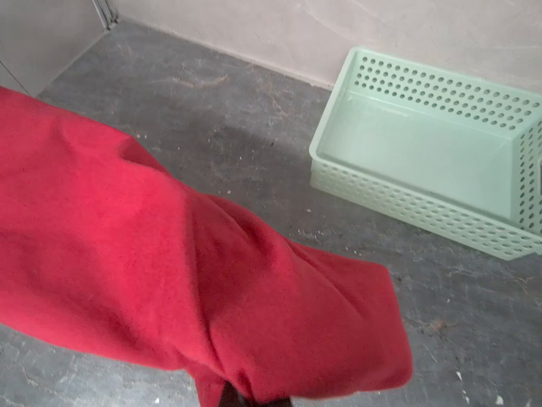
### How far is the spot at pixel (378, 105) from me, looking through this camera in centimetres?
54 centimetres

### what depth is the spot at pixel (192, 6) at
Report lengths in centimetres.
57 centimetres

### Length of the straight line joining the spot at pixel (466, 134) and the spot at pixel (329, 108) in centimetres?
28 centimetres

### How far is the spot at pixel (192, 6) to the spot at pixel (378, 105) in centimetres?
43 centimetres

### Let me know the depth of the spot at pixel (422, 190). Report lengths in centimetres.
46 centimetres

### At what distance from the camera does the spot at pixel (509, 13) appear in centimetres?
38 centimetres

